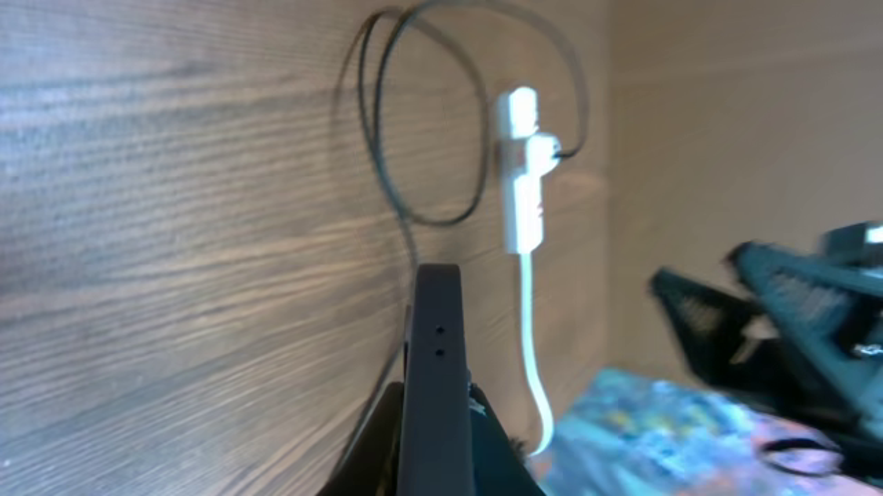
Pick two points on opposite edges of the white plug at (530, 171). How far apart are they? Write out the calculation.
Physical size ≈ 20.9 cm
Edges: (526, 87), (534, 248)
Size in pixels = sqrt((534 - 526)^2 + (248 - 87)^2) = 161 px
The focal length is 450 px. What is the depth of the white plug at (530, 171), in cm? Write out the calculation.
Distance from the camera = focal length * physical size / size in pixels = 450 * 20.9 / 161 = 58.4 cm
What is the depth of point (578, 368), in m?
0.863
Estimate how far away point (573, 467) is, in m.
1.105
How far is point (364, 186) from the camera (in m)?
0.401
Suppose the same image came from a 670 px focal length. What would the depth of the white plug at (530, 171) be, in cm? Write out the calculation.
Distance from the camera = focal length * physical size / size in pixels = 670 * 20.9 / 161 = 87.0 cm
